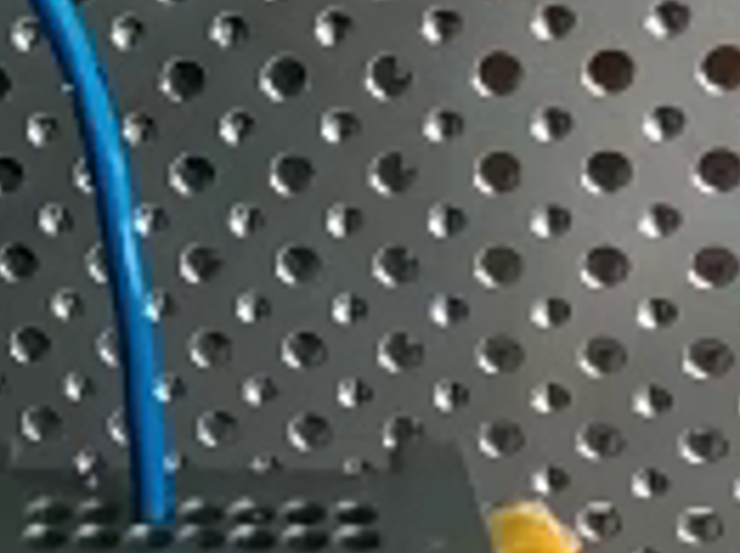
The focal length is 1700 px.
[request] Estimate the distance between the camera and the surface at (x=386, y=160). I need it in m.
[reply] 0.34
[request] Say the depth of the surface at (x=36, y=363). I need it in m.
[reply] 0.36
[request] What is the depth value of the surface at (x=528, y=420)? I need it in m.
[reply] 0.35
[request] How far is the surface at (x=686, y=110) from me, looking through this camera? I need it in m.
[reply] 0.32
[request] What's the length of the vector from the surface at (x=36, y=363) to the surface at (x=386, y=160)? I need it in m.
[reply] 0.09
